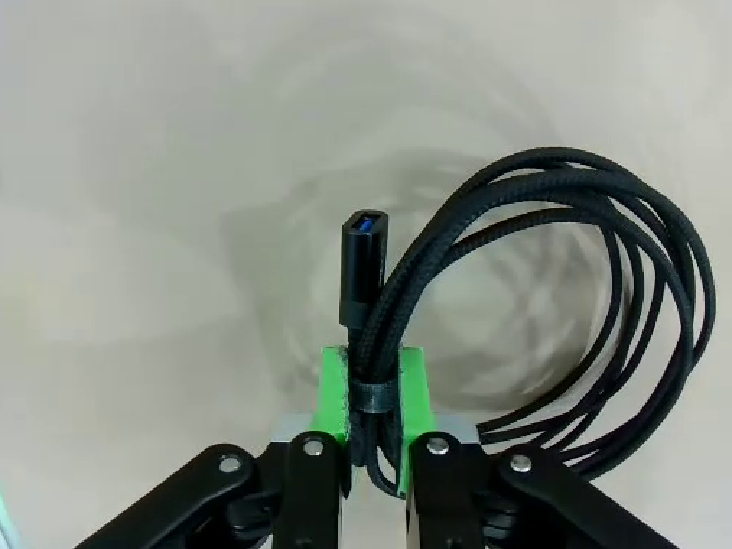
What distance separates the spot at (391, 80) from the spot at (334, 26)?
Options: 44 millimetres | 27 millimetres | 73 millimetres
27 millimetres

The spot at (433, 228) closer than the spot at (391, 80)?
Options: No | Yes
Yes

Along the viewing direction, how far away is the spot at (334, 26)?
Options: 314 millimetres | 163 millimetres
163 millimetres

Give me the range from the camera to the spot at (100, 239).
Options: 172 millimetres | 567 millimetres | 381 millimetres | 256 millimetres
172 millimetres

